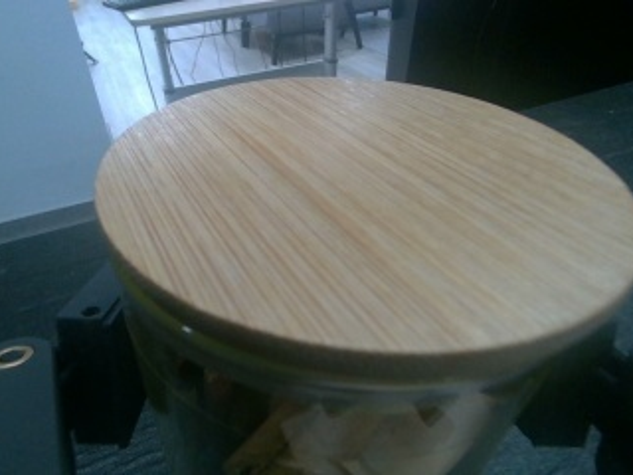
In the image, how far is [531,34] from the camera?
1135 millimetres

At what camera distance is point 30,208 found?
1.703 metres

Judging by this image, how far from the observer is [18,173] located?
1.618 meters

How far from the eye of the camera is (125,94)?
257.6cm

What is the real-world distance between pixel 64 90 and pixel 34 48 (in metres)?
0.168

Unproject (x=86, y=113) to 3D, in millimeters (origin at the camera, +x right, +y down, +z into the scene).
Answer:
(-934, -502, 1655)

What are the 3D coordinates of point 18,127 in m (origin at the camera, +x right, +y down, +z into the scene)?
(-1.150, -0.425, 1.548)

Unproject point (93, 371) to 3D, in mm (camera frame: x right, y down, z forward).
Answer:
(-38, 23, 69)

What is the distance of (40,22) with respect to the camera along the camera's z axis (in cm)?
146.0

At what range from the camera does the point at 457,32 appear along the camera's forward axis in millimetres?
1150

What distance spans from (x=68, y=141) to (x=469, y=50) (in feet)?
4.919

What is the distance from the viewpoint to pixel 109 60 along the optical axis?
309.9cm

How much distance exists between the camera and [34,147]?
1605 mm

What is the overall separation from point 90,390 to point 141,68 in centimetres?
339.4

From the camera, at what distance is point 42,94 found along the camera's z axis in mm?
1545
